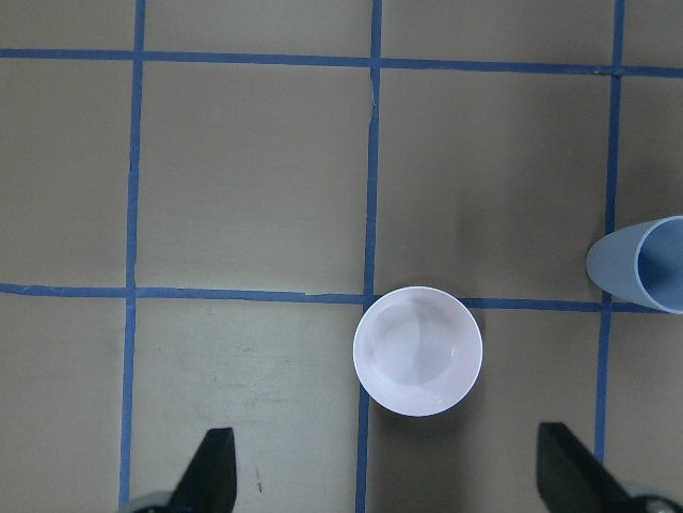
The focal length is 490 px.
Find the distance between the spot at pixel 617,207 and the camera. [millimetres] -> Around 494 mm
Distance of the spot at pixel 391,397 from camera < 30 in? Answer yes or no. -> Yes
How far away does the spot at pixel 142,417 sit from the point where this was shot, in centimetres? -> Around 49.7 cm
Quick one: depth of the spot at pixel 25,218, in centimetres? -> Around 49.5 cm
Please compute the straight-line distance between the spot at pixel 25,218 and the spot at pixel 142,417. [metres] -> Around 0.231 m
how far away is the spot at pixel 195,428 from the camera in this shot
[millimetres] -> Around 497 mm
